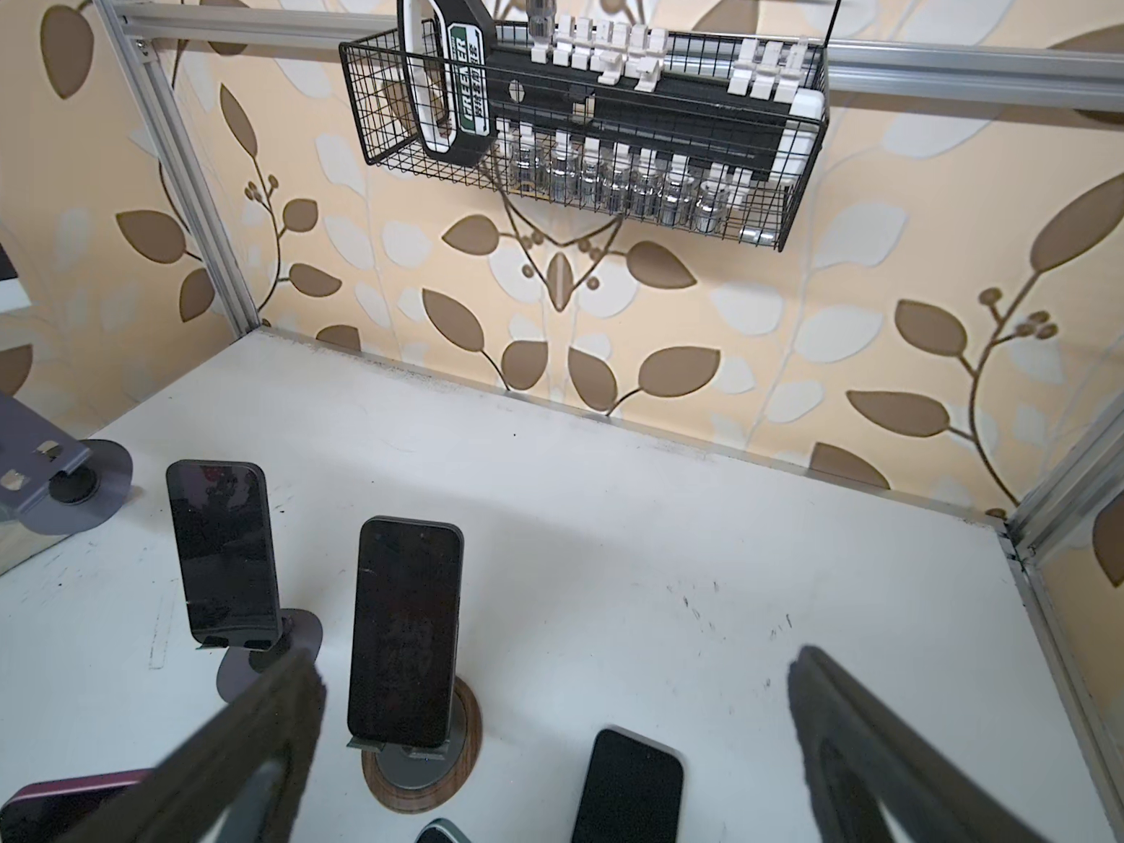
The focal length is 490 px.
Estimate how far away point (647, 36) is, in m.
0.32
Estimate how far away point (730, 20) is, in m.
0.42
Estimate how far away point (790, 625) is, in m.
0.47
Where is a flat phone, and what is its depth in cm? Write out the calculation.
Pixel: (629, 791)
Opposite edges: (584, 782), (681, 805)
Size in pixels = √((681 - 584)² + (805 - 782)²) = 100 px
Real size ≈ 7.1 cm
Depth = focal length × real size / size in pixels = 490 × 7.1 / 100 = 34.8 cm
